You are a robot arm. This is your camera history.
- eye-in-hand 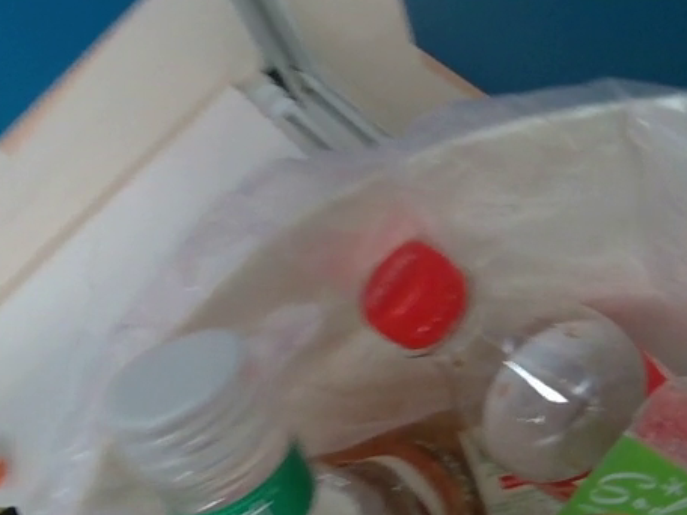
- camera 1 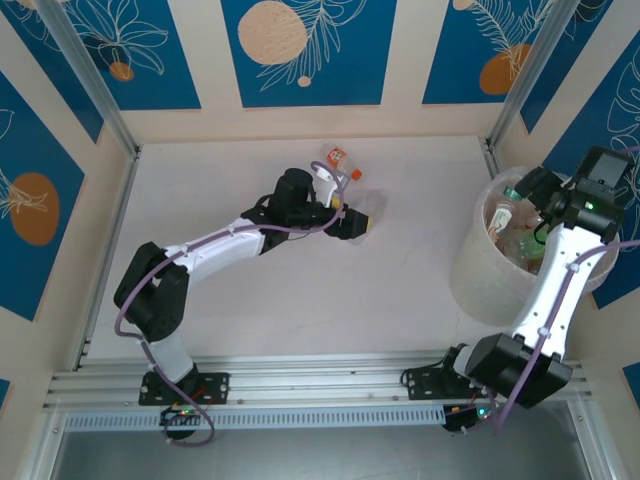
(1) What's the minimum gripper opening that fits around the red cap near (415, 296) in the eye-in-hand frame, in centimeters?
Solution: Around 3.0cm.
